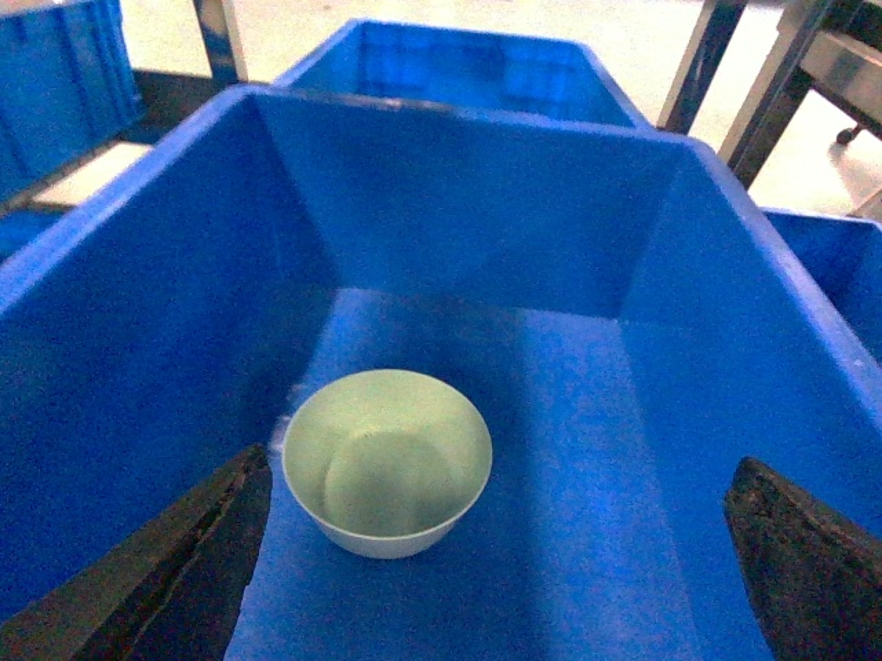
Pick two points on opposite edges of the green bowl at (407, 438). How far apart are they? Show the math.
True size ≈ 11.7 cm
Edge pixels: (317, 520), (459, 391)
Apparent size = √((459 - 317)² + (520 - 391)²) = 192 px
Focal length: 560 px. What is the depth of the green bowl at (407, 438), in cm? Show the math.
Depth = focal length · true size / apparent size = 560 · 11.7 / 192 = 34.1 cm
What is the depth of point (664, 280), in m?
0.405
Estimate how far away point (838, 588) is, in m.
0.075
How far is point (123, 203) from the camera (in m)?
0.269
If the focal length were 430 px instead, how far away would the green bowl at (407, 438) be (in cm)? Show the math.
Depth = focal length · true size / apparent size = 430 · 11.7 / 192 = 26.2 cm
